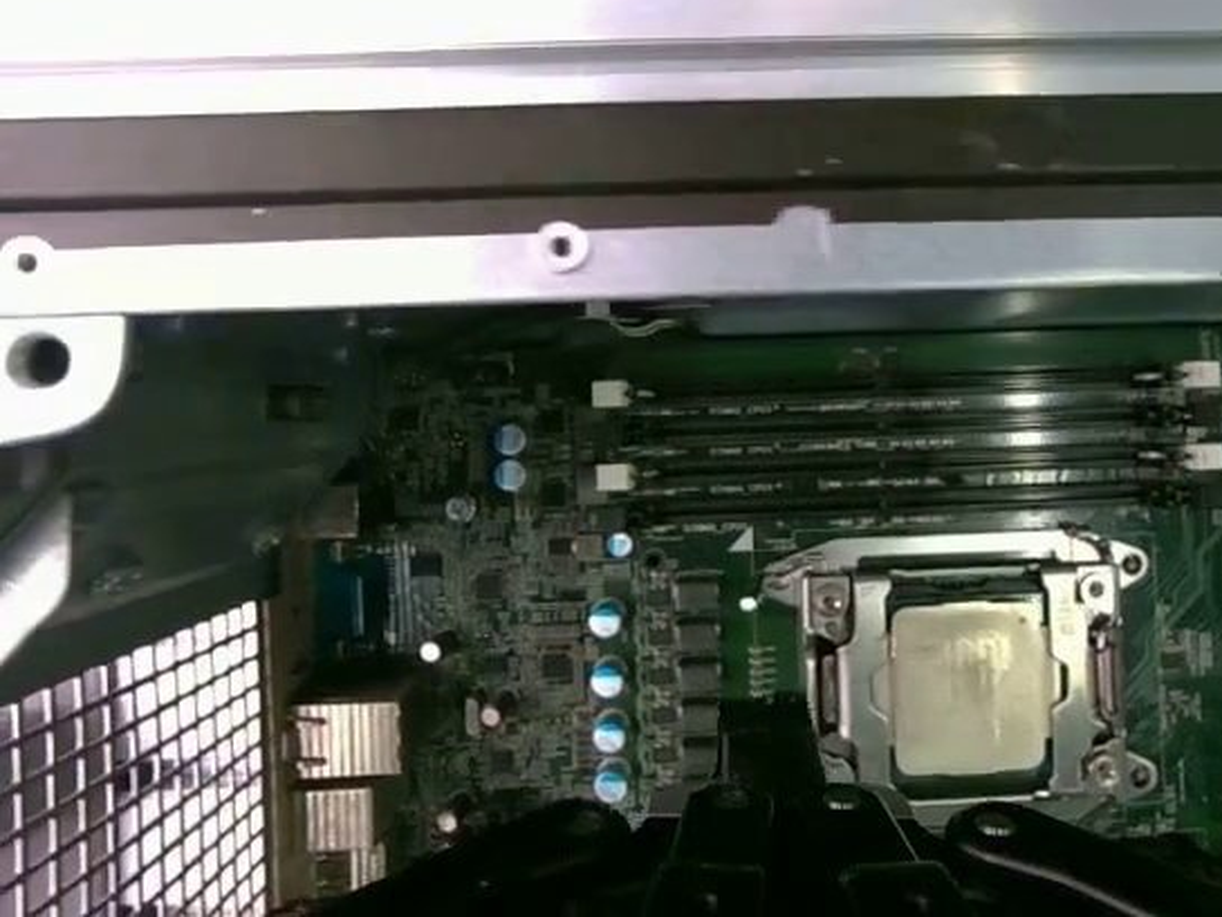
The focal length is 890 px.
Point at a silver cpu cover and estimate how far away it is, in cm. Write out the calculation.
Location: (965, 653)
Edge pixels: (807, 684), (1119, 670)
Size in pixels = √((1119 - 807)² + (684 - 670)²) = 312 px
Physical size ≈ 8.1 cm
Depth = focal length × physical size / size in pixels = 890 × 8.1 / 312 = 23.1 cm
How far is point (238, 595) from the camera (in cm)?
18.2
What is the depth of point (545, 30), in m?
0.259
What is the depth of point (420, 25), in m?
0.257
